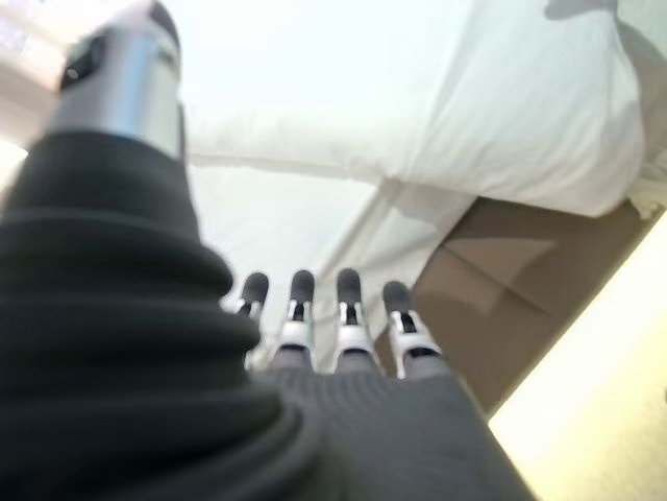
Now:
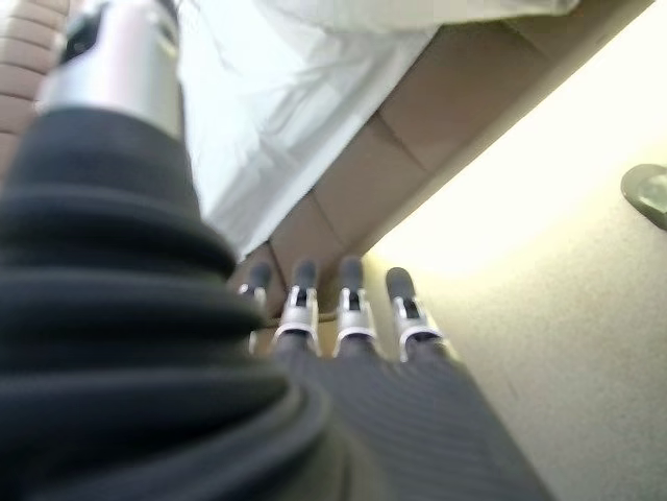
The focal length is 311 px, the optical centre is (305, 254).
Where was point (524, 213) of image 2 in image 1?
[563, 457]
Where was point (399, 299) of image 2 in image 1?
moved
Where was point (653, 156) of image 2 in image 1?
out of view
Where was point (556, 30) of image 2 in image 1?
[549, 285]
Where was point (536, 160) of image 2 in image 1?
[556, 390]
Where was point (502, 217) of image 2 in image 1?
[538, 460]
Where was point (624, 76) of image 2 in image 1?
[625, 304]
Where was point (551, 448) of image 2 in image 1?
out of view
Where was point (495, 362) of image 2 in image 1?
out of view
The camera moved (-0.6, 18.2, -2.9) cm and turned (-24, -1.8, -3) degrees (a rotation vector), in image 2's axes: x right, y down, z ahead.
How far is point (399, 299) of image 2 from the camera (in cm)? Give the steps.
Same point in image 1: it moved, so can't triangulate
Depth by eye ≈ 16.2 cm
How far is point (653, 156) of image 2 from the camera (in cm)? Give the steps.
Same point in image 1: out of view, so can't triangulate
Depth by eye ≈ 44.2 cm
